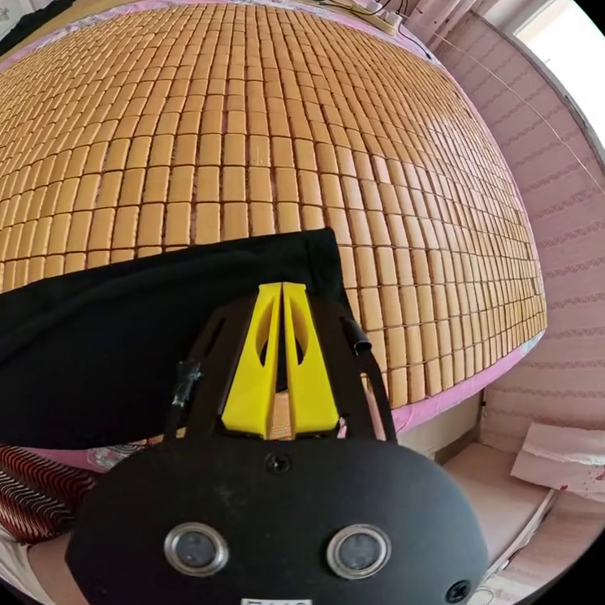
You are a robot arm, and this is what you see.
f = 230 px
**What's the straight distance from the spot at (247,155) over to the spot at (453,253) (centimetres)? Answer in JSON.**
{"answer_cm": 28.8}

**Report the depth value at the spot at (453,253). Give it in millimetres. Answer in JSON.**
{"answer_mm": 273}

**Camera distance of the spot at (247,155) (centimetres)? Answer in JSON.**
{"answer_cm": 20.0}

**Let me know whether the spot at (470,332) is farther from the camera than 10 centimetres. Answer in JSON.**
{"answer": true}

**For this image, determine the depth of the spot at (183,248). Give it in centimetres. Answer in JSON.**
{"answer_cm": 17.2}

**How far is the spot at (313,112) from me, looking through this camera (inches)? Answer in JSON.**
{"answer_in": 9.1}

